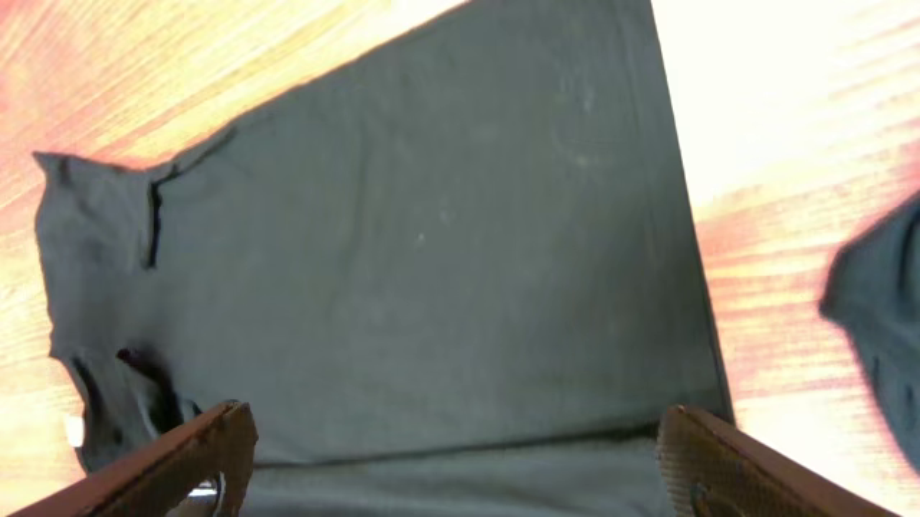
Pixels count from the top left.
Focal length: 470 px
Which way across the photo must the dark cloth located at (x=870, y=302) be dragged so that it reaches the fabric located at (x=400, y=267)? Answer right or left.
Left.
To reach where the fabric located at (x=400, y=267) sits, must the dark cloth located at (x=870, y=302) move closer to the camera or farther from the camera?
Farther.
